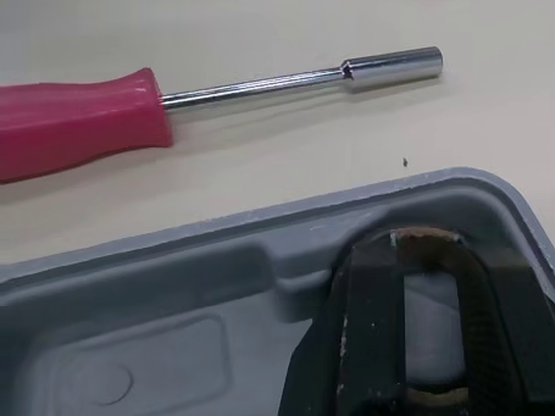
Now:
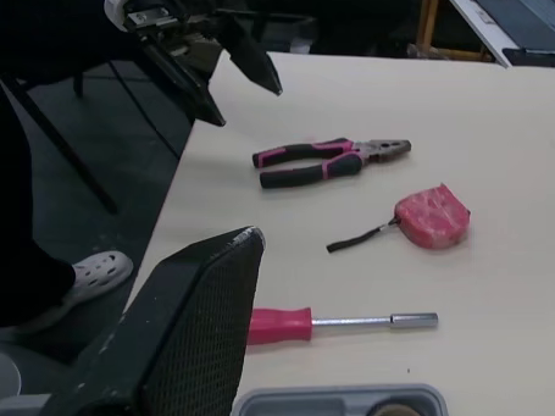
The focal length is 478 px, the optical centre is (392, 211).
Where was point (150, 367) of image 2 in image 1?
on the gripper
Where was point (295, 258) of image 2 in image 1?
[118, 4]
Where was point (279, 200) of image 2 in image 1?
out of view
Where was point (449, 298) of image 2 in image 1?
[449, 28]
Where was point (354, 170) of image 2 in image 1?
out of view
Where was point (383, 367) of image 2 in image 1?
[349, 166]
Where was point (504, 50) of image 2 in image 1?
out of view
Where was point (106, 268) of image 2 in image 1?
out of view
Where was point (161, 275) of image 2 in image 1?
on the gripper
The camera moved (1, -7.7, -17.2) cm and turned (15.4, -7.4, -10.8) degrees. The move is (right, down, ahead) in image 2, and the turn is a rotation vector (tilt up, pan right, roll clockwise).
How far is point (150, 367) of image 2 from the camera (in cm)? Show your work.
Match in image 1: it moves with the camera, so can't triangulate
Depth by eye ≈ 5.7 cm
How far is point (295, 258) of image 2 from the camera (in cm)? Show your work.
Match in image 1: (118, 4)
Lens distortion: small
With the camera's turn undone = (118, 4) rotated by (-15.4, 7.4, 10.8) degrees = (239, 115)
Disparity in y = 115 − 258 = -143 px
Pixels from centre = 115 − 211 = -96 px
Depth = (focal length × move down − pixels from centre × move ahead) ÷ disparity = (478 × (-7.7) − (-96) × (-17.2)) ÷ (-143) = (-3680.6 − 1651.2) ÷ (-143) = -5331.8 ÷ (-143) = 37.3 cm
